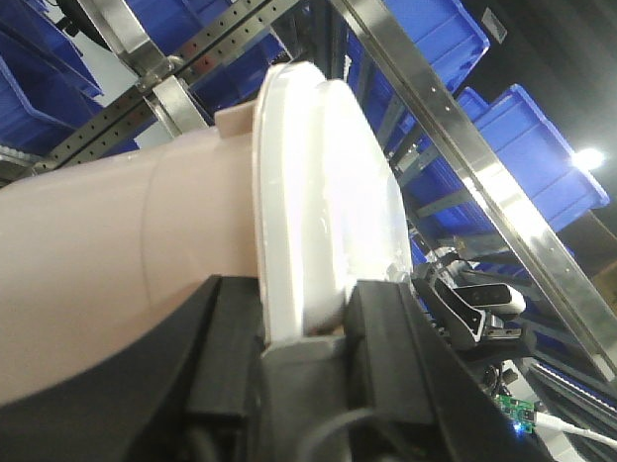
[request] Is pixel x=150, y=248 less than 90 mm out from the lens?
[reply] nope
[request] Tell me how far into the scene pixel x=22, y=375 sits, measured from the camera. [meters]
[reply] The range from the camera to pixel x=22, y=375 is 0.127 m.
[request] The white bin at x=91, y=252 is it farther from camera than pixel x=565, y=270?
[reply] nope
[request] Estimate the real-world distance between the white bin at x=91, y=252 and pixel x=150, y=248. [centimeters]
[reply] Measured point to point, the white bin at x=91, y=252 and pixel x=150, y=248 are 1.7 cm apart.
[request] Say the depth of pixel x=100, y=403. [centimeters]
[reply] Along the camera's viewing axis, pixel x=100, y=403 is 6.5 cm out.
